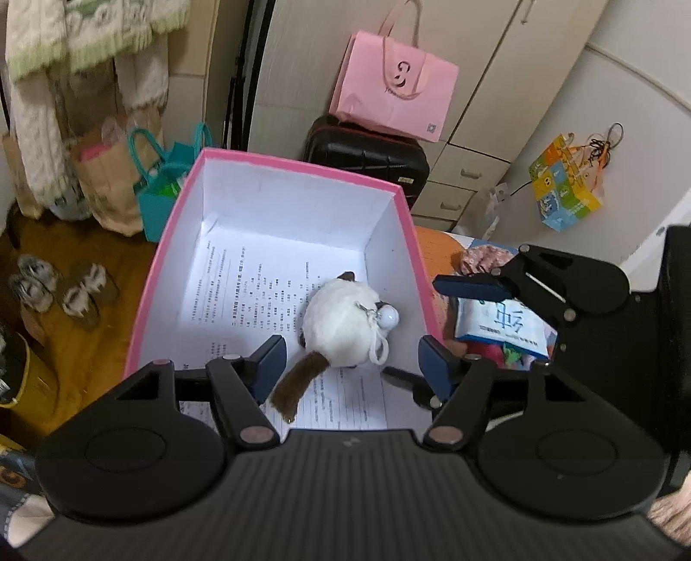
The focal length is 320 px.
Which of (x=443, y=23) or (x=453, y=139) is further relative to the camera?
(x=453, y=139)

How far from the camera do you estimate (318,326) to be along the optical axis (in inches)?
10.15

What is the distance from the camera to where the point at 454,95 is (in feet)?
3.02

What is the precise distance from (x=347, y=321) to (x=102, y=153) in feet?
2.76

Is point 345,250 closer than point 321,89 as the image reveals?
Yes

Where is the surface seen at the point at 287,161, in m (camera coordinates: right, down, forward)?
(-0.057, -0.099, 0.290)

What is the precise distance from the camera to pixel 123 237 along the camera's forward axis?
1.00 metres

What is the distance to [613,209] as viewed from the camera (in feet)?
2.34

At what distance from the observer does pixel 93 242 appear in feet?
3.08

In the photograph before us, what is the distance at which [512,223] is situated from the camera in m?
1.19

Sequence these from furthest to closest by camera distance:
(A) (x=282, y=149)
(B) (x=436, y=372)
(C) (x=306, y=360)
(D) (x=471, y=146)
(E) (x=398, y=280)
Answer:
1. (D) (x=471, y=146)
2. (A) (x=282, y=149)
3. (E) (x=398, y=280)
4. (C) (x=306, y=360)
5. (B) (x=436, y=372)

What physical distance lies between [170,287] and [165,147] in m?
1.07

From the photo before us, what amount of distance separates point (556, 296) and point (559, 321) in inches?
0.72

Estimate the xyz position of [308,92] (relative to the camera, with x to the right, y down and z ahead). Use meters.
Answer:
(-0.121, -0.522, 0.866)

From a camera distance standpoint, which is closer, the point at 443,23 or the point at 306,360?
the point at 306,360

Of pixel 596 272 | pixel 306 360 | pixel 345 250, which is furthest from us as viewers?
pixel 345 250

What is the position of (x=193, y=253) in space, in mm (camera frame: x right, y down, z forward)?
(-161, -13, 307)

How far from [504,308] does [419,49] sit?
2.660 feet

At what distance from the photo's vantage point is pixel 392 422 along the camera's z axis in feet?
0.87

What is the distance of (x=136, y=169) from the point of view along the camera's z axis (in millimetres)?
752

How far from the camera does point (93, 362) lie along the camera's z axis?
0.73 m

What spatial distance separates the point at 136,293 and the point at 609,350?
115.9 cm

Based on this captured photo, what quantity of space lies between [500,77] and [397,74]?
1.339ft
